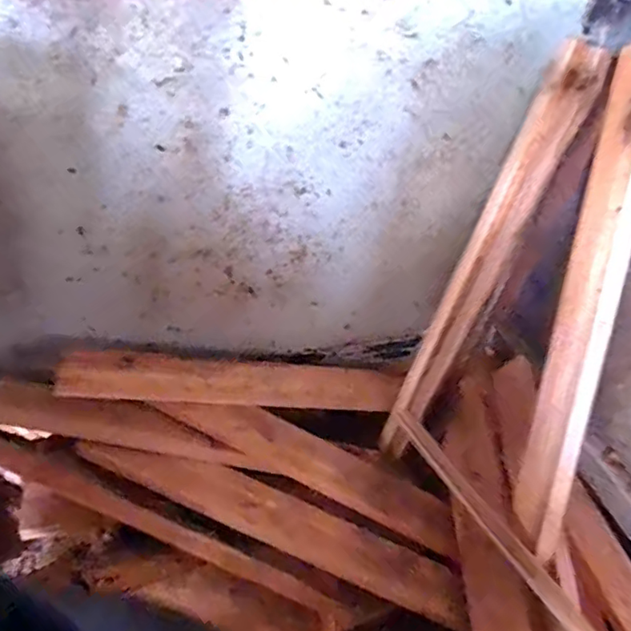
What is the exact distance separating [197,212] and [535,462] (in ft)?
1.357

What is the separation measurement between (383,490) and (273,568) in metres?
0.144

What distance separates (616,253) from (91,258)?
495mm

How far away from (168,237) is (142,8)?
21.0cm

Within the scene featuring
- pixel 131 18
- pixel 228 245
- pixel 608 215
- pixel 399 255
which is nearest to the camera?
pixel 131 18

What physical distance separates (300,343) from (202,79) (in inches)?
12.95

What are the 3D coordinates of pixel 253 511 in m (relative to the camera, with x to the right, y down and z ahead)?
(-0.067, 0.210, 0.605)

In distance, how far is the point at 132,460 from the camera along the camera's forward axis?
597 millimetres

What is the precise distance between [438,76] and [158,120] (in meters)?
0.263

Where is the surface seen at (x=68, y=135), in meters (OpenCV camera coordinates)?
(-0.215, -0.157, 0.487)

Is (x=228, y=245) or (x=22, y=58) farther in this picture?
(x=228, y=245)

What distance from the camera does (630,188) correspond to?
0.487 metres

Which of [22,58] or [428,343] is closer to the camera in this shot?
[22,58]

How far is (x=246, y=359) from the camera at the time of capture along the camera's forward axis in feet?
2.153

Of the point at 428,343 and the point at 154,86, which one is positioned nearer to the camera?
the point at 154,86

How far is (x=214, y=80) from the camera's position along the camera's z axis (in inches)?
18.94

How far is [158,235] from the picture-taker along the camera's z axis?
22.15 inches

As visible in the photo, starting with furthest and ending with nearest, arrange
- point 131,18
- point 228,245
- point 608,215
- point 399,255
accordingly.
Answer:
point 399,255
point 228,245
point 608,215
point 131,18

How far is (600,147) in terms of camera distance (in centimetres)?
51.8

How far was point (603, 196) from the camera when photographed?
508mm

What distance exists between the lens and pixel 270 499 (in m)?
0.610

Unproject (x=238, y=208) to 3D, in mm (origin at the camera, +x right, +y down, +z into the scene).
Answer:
(-78, -107, 562)

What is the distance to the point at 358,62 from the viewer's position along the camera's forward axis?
0.497 metres
